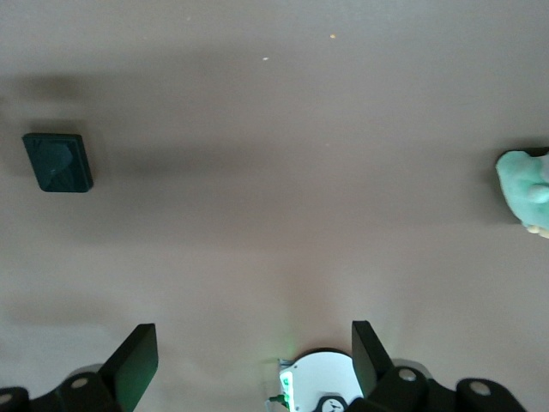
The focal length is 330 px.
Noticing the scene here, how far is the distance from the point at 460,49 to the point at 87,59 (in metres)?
0.453

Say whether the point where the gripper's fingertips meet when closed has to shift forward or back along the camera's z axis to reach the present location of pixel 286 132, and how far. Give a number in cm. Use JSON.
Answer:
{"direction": "forward", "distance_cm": 28.4}

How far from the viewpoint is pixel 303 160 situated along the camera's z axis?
46.7cm

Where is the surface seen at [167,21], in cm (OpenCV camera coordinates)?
(-12.6, -21.6, 38.2)

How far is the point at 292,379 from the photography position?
2.181ft

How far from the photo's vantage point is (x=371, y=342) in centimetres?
12.7

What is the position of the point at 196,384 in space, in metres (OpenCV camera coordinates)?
(-0.180, 0.395, 0.736)

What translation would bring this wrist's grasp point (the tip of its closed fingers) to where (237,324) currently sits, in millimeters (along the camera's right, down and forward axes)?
(-65, 166, 474)

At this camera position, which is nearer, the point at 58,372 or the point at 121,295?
the point at 121,295

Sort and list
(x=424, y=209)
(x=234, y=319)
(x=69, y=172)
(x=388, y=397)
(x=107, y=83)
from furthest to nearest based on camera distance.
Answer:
(x=234, y=319)
(x=424, y=209)
(x=69, y=172)
(x=107, y=83)
(x=388, y=397)

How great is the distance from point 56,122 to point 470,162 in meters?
0.574

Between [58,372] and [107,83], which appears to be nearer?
[107,83]

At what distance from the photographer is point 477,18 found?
1.240 feet

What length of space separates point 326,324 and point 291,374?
13.9cm

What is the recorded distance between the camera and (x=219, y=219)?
0.517 metres

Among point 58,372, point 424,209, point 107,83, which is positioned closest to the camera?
point 107,83

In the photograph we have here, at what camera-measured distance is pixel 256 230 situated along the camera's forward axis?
528 millimetres

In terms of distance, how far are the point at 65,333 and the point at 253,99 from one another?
598 millimetres

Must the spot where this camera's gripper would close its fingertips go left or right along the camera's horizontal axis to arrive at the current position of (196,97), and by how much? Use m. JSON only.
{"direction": "left", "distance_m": 0.093}

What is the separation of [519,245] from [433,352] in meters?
0.280

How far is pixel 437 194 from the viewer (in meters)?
0.492

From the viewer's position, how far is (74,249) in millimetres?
550

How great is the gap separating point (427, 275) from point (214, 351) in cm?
44.2

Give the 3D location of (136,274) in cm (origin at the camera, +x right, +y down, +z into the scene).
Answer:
(-24.3, 11.7, 57.6)

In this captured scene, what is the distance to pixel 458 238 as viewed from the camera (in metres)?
0.531

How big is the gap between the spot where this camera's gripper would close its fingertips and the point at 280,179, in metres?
0.335

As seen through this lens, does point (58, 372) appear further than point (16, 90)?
Yes
